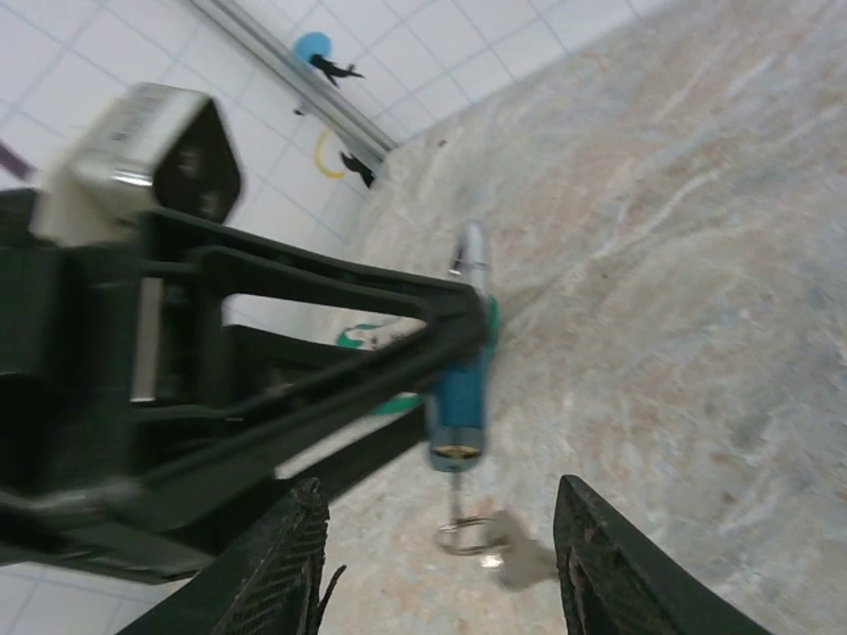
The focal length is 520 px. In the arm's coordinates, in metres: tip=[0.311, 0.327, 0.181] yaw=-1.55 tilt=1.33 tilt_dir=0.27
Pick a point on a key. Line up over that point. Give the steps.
Key: at (527, 564)
Going straight down, the gripper lands: below the image
Error right in the image: about -0.102 m
Error up in the image: about 0.053 m
Image right, in the arm's axes = (cos(yaw), sin(yaw)) = (cos(-1.55), sin(-1.55)) = (0.021, -1.000)
Image up, in the arm's axes = (-sin(yaw), cos(yaw)) = (1.000, 0.021)
Move = error right * image right + error up * image up = -0.102 * (0.021, -1.000) + 0.053 * (1.000, 0.021) = (0.051, 0.103) m
New position = tip + move = (0.311, 0.327) + (0.051, 0.103) = (0.362, 0.430) m
Length of the move = sqrt(0.051^2 + 0.103^2) = 0.115 m
Lined up before the move (within 0.02 m)? 0.115 >= 0.02, so no
